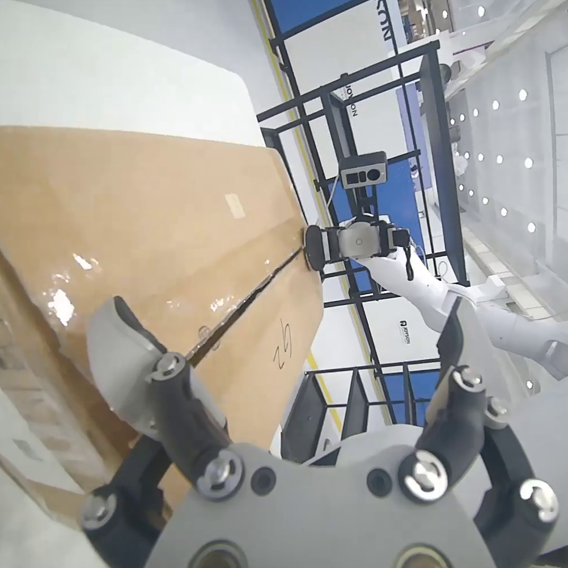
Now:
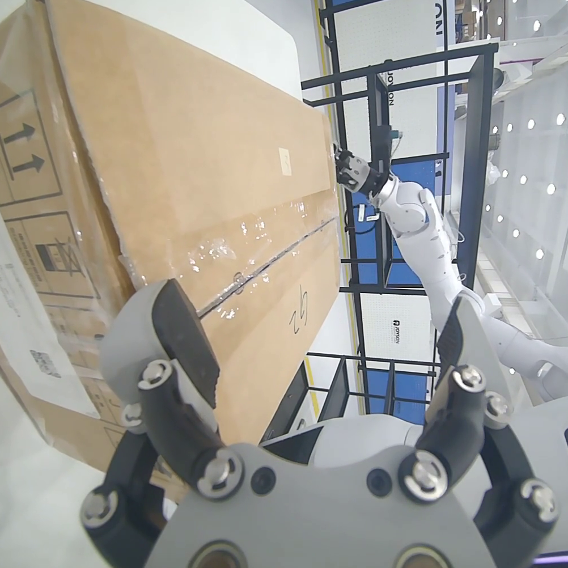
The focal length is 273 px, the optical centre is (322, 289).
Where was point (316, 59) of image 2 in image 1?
[274, 87]
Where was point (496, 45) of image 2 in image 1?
[438, 41]
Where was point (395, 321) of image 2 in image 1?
[402, 322]
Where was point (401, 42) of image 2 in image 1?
[352, 54]
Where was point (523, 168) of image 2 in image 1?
[497, 148]
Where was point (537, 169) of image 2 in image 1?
[511, 147]
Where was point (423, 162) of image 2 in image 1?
[397, 163]
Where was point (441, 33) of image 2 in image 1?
[389, 38]
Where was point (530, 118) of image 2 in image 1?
[493, 99]
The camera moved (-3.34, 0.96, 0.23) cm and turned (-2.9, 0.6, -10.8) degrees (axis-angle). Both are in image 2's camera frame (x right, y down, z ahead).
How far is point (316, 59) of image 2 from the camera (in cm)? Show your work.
In image 1: (274, 87)
Lens distortion: too large to triangulate
Depth: about 229.4 cm
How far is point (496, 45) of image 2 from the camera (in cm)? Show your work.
In image 1: (438, 41)
Lens distortion: too large to triangulate
Depth: about 68.6 cm
